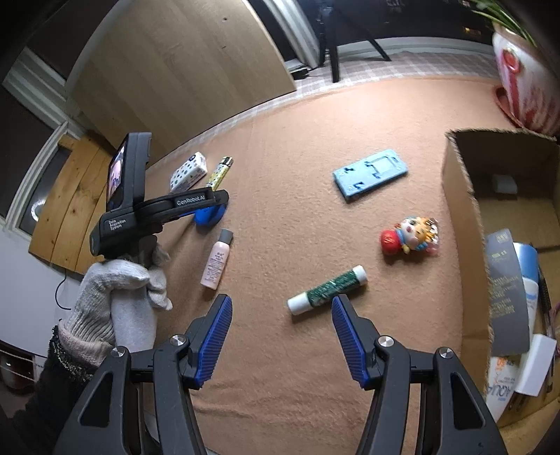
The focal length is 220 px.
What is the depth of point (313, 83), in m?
0.34
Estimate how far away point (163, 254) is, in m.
0.21
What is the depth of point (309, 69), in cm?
37.2
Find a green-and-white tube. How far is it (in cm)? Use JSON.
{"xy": [354, 278], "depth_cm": 16.6}
